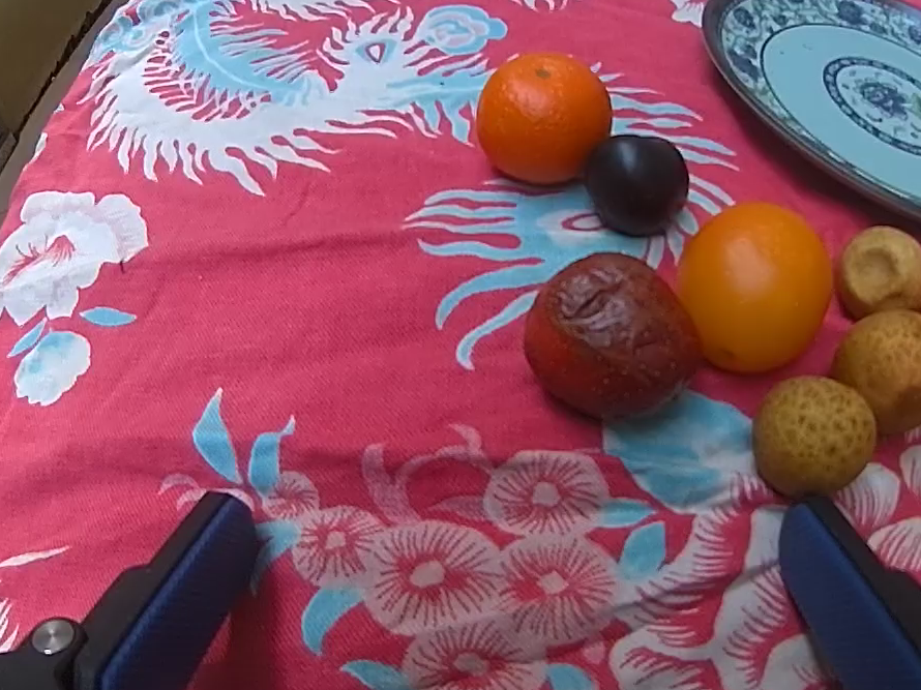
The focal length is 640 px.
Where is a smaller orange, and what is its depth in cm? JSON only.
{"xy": [543, 106], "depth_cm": 14.3}
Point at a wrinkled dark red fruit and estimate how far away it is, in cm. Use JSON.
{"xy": [613, 343], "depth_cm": 10.8}
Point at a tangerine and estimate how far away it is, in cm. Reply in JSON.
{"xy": [756, 282], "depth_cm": 11.5}
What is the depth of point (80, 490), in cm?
11.3
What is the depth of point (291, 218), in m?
0.157
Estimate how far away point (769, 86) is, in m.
0.186
